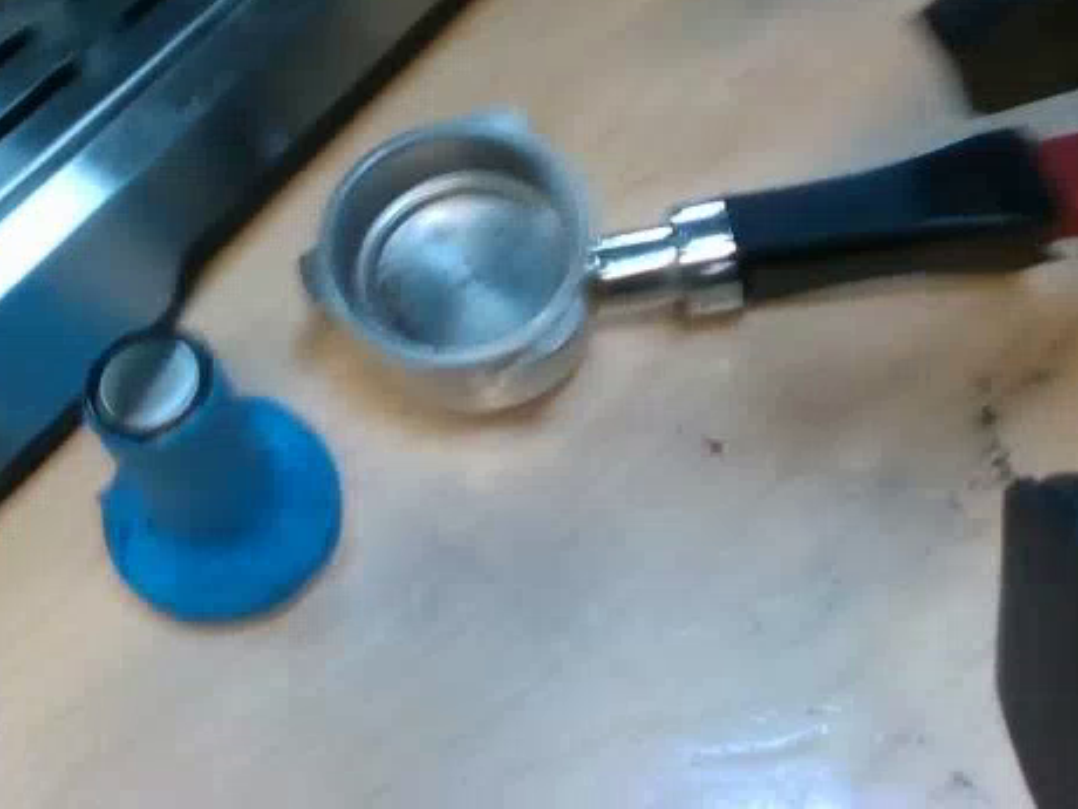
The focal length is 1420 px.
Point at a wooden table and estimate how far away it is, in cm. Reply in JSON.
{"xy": [673, 622], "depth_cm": 29.6}
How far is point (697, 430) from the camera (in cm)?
31.8
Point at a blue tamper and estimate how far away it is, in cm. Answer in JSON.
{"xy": [216, 493], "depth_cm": 27.4}
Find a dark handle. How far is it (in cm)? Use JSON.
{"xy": [884, 212], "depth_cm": 31.2}
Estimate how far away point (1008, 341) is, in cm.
32.3
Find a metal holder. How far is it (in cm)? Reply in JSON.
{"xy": [465, 256], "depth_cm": 32.2}
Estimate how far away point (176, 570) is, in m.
0.293
